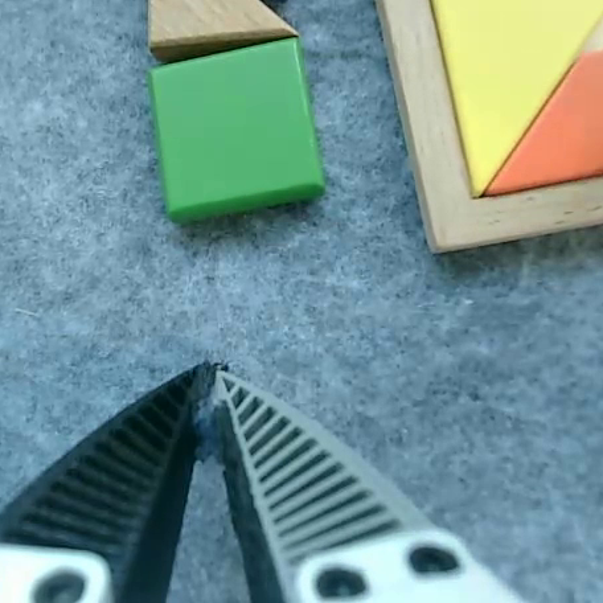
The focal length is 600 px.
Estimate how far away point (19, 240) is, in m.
0.14
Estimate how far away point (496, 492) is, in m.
0.12
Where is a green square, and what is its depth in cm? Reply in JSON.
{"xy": [236, 127], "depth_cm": 12.9}
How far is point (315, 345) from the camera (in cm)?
13.1
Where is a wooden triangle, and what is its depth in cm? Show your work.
Location: (208, 12)
Edge pixels: (148, 15), (278, 15)
Apparent size = 278 - 148 = 130 px
Actual size ~ 2.9 cm
Distance from the camera = focal length * actual size / apparent size = 600 * 2.9 / 130 = 13.4 cm
